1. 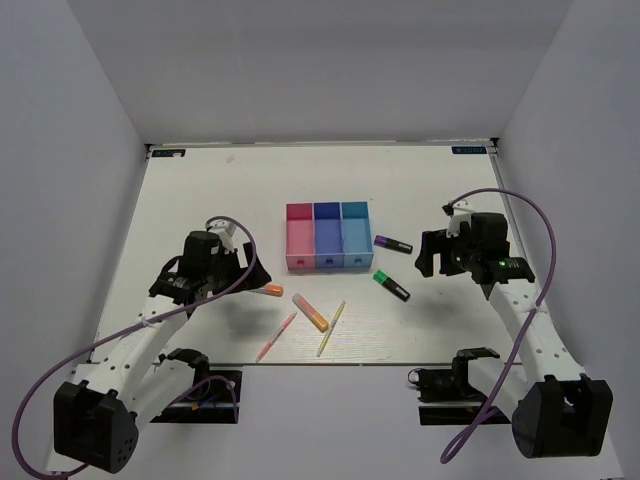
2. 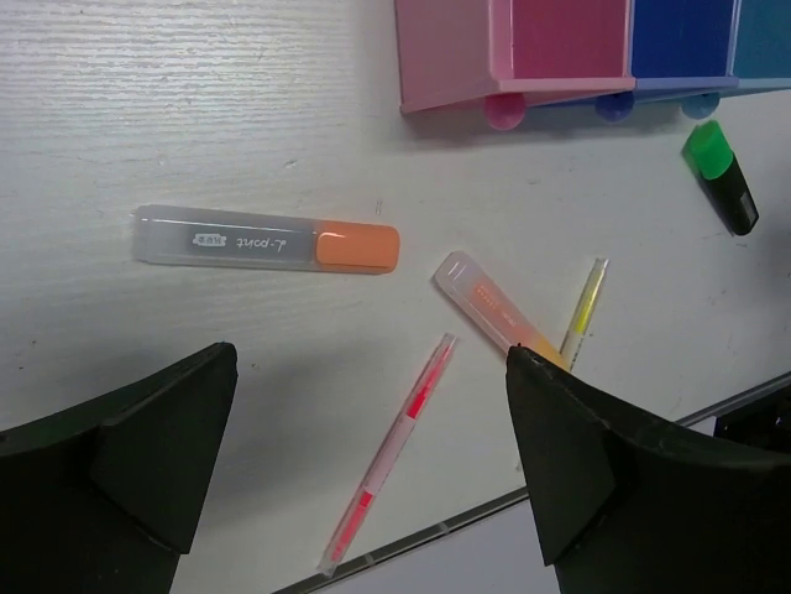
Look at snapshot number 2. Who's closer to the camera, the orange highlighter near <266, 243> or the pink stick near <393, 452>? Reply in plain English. The orange highlighter is closer.
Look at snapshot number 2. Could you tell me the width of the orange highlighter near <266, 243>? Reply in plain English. 0.024 meters, roughly.
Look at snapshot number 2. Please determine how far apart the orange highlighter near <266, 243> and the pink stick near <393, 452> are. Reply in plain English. Just about 0.142 meters.
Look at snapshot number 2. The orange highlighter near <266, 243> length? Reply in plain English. It comes to about 0.117 meters.
